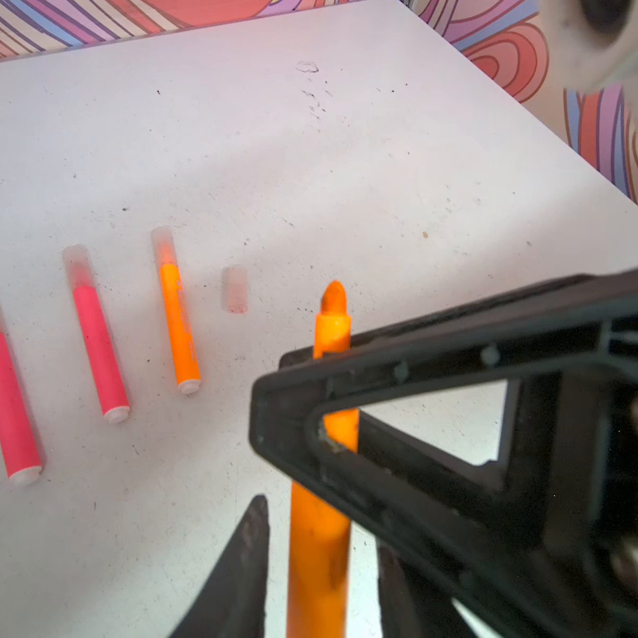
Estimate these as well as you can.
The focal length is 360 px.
As viewed by the camera, the gripper fingers sit, relative to the translucent pen cap near (164, 249), on the right.
The translation of the orange pen near (182, 344) that puts it where the translucent pen cap near (164, 249) is, in camera coordinates, is 2.8 centimetres to the left, 7.0 centimetres up and 3.4 centimetres forward.
